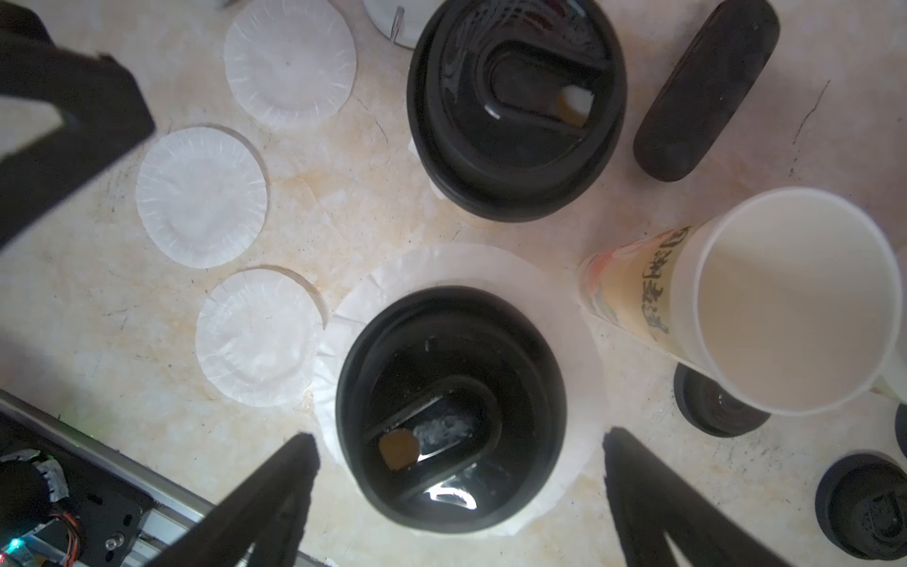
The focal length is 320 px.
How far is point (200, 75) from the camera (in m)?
0.296
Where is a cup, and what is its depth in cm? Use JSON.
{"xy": [810, 353], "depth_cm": 14.7}
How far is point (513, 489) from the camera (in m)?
0.114
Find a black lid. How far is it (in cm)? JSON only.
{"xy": [451, 404], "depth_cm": 11.6}
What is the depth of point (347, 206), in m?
0.299
